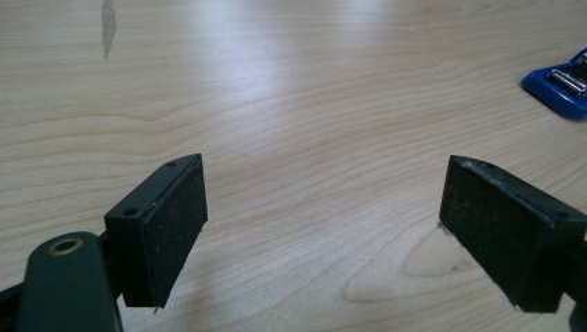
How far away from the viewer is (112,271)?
0.209 feet

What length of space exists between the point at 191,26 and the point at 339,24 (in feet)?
0.410

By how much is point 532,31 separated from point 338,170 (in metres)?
0.311

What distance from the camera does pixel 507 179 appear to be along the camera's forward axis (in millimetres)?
76

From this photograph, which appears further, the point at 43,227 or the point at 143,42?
the point at 143,42

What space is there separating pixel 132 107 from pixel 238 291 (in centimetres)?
11.7

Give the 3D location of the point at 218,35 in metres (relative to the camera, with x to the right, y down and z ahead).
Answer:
(-0.057, -0.098, 0.224)

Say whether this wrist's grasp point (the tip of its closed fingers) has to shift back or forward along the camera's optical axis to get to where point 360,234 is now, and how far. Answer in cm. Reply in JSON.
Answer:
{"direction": "forward", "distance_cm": 2.0}

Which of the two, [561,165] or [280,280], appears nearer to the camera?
[280,280]

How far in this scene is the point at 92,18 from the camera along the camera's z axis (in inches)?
8.52

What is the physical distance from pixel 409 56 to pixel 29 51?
0.263m

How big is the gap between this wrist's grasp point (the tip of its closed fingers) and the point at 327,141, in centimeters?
5.7

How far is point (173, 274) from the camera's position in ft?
0.247

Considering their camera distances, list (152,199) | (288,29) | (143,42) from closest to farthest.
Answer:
(152,199) < (143,42) < (288,29)

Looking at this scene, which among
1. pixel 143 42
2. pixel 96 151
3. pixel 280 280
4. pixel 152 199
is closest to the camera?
pixel 152 199

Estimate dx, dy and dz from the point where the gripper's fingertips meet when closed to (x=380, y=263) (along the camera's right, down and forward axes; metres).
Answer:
(0.026, 0.038, 0.012)

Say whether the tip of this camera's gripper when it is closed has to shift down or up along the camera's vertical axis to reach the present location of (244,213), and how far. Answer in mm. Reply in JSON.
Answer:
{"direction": "down", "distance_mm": 19}

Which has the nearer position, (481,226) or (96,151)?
(481,226)

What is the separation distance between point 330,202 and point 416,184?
0.049 metres

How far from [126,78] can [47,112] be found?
45 mm

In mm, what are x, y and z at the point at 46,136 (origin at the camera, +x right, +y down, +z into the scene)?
(-119, -14, 143)

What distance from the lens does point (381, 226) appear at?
13.5 centimetres

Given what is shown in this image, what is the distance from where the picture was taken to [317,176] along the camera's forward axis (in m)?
0.149

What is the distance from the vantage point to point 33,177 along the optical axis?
0.128m

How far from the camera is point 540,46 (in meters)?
0.288

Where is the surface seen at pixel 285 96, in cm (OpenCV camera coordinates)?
(-0.5, -4.4, 18.7)

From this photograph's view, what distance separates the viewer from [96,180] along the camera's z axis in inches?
5.17
